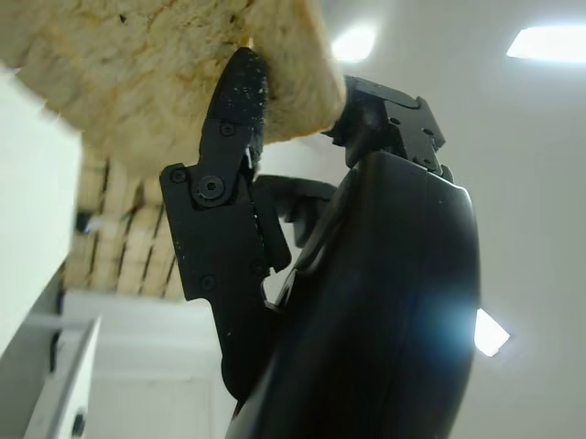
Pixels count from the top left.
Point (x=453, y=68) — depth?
236.0 cm, roughly.
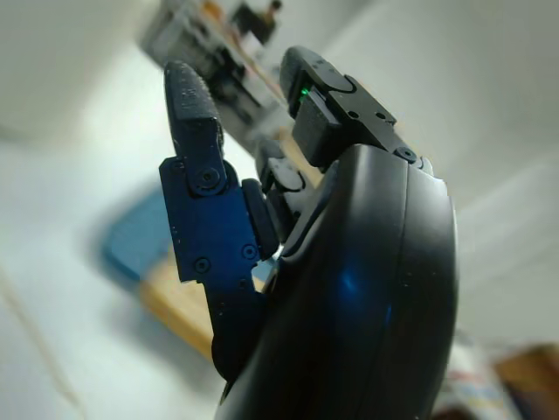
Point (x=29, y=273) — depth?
16.0 cm, roughly.
